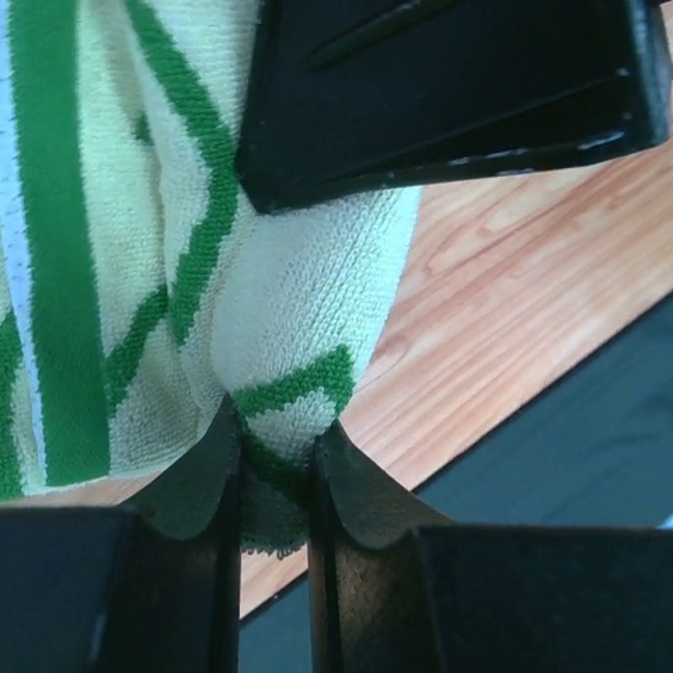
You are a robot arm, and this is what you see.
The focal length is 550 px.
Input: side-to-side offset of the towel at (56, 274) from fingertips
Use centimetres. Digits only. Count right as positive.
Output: -5.1
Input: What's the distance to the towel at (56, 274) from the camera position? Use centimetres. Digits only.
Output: 12.5
